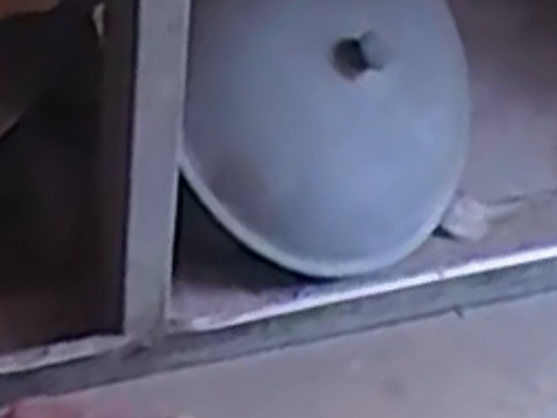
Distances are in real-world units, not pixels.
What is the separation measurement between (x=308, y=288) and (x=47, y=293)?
0.600 ft

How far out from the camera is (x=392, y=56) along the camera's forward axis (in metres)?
1.010

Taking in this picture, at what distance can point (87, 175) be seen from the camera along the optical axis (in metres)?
0.965

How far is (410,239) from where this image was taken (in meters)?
1.042

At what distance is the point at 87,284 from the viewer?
3.087ft

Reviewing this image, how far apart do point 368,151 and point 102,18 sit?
216mm

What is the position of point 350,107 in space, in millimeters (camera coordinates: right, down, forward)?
(50, -71, 994)

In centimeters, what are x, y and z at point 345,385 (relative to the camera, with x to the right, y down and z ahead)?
(4.5, 11.9, 97.5)

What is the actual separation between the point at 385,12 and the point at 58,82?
0.239 metres

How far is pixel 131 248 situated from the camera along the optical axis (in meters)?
0.928

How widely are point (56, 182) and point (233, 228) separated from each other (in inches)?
4.88

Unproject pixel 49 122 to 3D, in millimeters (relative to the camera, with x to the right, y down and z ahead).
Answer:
(-155, -58, 961)

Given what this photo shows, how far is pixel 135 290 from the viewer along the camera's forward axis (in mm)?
937

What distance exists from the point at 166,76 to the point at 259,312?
21.9 centimetres

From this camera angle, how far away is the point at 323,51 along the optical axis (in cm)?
97.0

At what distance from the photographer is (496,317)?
41.34 inches

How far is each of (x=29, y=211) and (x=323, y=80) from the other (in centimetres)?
21.8

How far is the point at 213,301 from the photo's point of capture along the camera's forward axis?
3.186 ft
